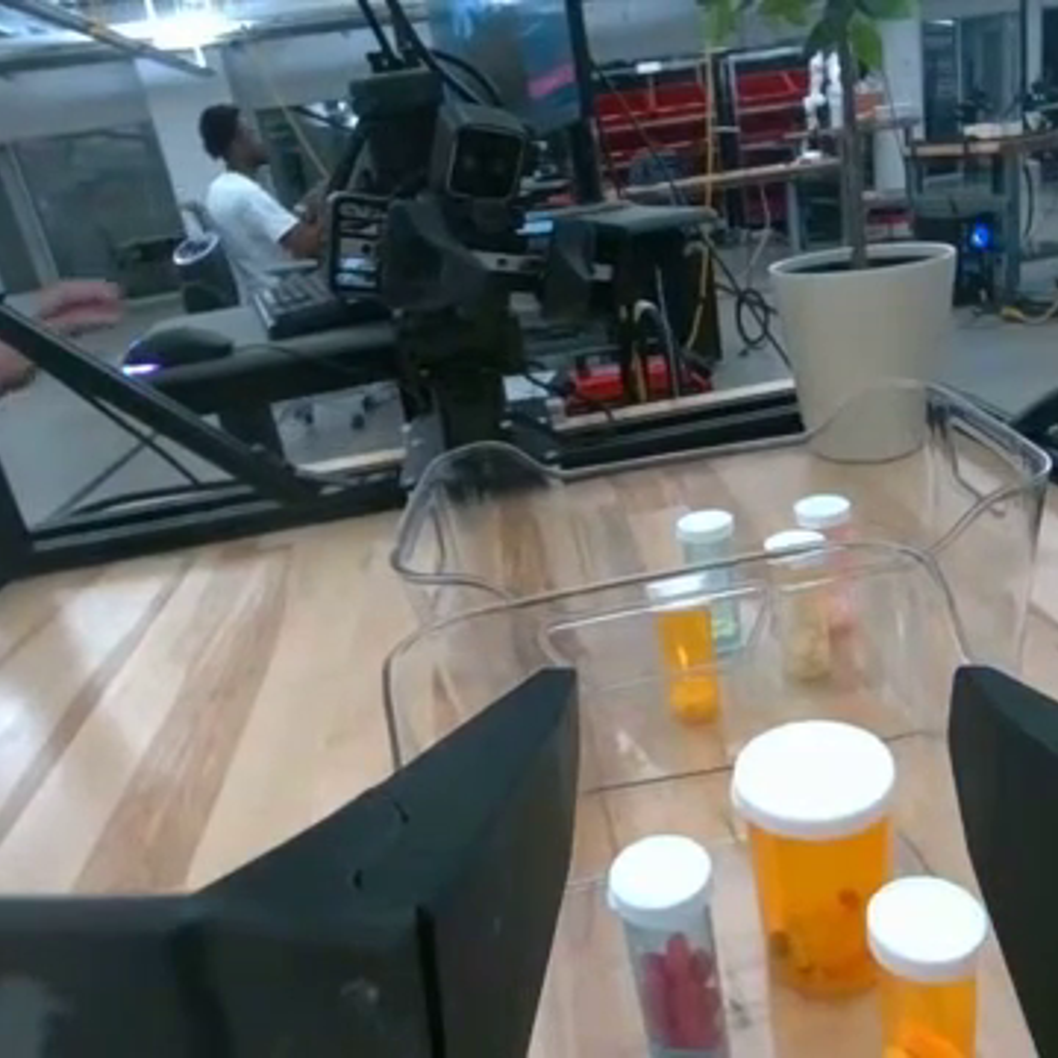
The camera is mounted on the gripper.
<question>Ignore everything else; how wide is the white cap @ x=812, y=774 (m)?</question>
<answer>Around 0.044m</answer>
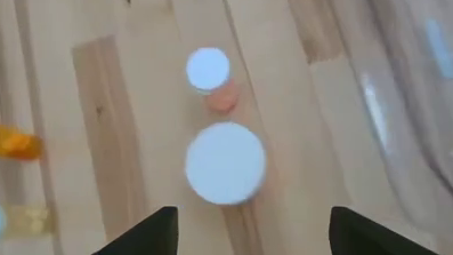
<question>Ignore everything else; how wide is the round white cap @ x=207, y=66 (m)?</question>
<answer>Around 0.026m</answer>
